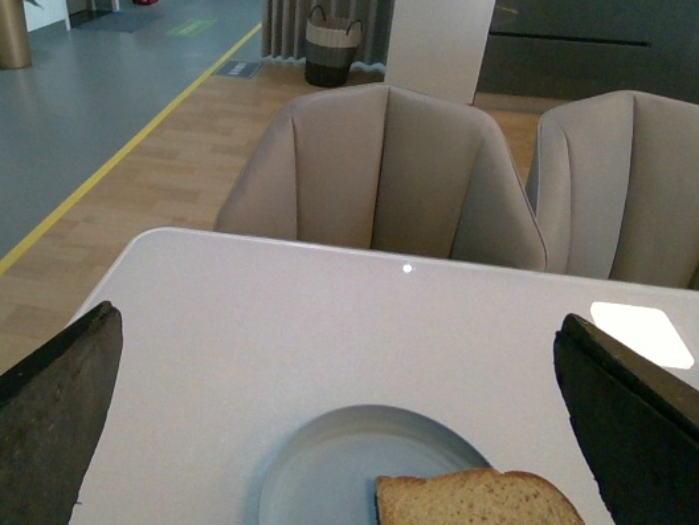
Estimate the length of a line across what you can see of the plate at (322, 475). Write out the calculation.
Real size ≈ 17.6 cm
Edge pixels: (272, 465), (489, 465)
Size in pixels = 489 - 272 = 217 px
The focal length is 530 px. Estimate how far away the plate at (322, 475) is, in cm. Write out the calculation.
Distance from the camera = focal length * real size / size in pixels = 530 * 17.6 / 217 = 43.0 cm
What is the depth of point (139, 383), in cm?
53.5
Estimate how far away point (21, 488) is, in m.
0.070
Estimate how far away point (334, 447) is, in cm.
46.0
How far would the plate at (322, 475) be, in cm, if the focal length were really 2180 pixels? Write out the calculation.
Distance from the camera = focal length * real size / size in pixels = 2180 * 17.6 / 217 = 176.8 cm
